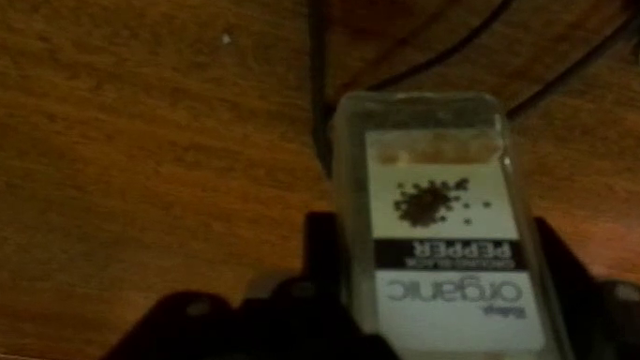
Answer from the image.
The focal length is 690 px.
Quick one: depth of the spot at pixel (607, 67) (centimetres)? 23.2 cm
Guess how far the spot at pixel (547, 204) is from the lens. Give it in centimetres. 27.8 cm
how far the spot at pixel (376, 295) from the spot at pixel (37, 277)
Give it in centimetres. 18.7 cm
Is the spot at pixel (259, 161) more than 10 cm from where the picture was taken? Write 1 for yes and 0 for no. 1
